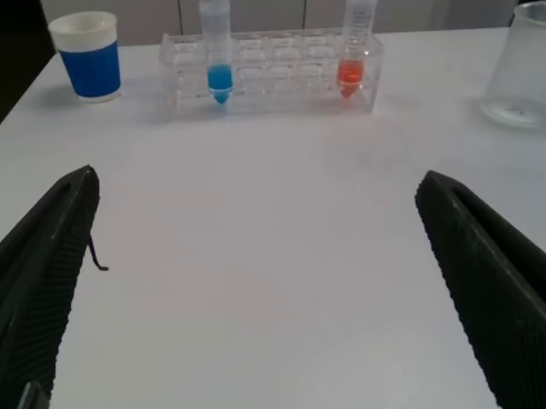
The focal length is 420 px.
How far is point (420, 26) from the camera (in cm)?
109.9
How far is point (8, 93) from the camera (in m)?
2.309
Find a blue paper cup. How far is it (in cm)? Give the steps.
Pixel: (92, 57)
Edges: (81, 12), (88, 101)
Size in pixels = √((88 - 81)² + (101 - 12)²) = 89 px
Real size ≈ 10.7 cm
Depth = focal length · real size / size in pixels = 420 · 10.7 / 89 = 50.5 cm
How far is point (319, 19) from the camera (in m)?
1.307
